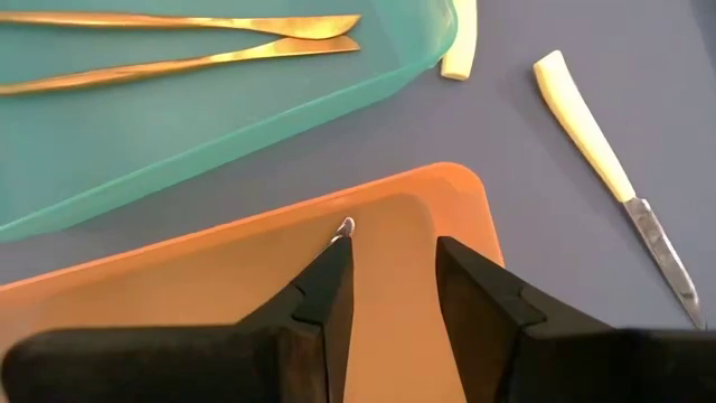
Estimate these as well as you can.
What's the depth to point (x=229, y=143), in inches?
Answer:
6.4 in.
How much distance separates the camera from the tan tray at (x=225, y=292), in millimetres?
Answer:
212 mm.
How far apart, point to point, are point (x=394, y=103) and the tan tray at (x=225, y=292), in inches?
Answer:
6.1 in.
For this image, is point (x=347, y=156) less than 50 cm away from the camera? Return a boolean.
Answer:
True
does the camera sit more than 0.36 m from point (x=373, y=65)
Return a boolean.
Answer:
False
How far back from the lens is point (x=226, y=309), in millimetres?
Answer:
211 mm.
